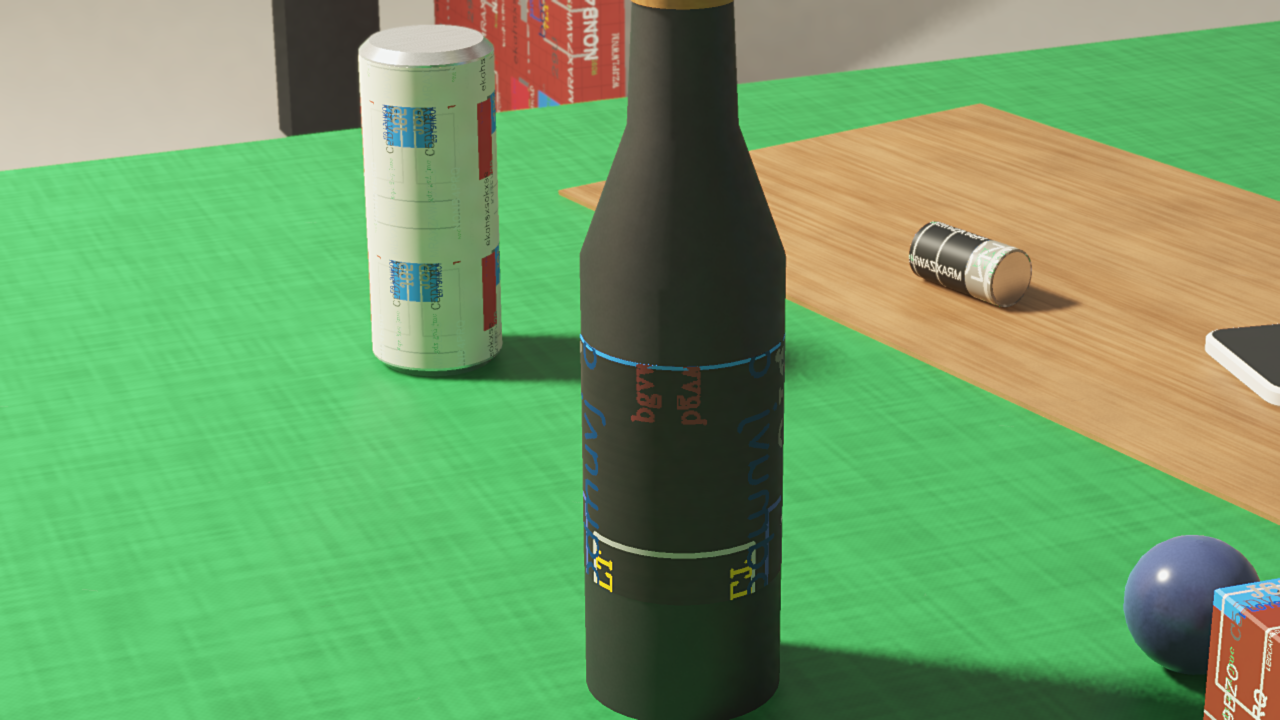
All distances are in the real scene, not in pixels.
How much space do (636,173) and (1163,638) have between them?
217 millimetres

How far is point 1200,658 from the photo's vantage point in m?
0.756

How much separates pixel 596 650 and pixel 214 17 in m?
3.812

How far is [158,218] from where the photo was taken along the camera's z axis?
1.205 m

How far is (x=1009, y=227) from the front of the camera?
3.864ft

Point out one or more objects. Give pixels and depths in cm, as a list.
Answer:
- can (432, 198): 97.9 cm
- battery (970, 264): 107.3 cm

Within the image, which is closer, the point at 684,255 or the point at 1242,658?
the point at 1242,658

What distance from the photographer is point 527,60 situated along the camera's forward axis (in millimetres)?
3502

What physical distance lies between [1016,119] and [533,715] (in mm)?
684

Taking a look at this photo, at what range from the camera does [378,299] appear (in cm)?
100.7

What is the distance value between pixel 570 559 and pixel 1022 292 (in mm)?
310

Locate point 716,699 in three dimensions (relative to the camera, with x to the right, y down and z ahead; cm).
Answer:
(2.3, 10.1, 74.5)

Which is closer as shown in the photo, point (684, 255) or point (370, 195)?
point (684, 255)

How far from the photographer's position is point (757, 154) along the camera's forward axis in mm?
1292

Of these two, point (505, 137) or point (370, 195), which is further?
point (505, 137)

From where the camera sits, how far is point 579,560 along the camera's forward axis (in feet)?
2.795

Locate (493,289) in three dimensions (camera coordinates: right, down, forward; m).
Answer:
(-0.059, -0.028, 1.010)

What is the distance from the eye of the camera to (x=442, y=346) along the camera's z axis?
1.002 m
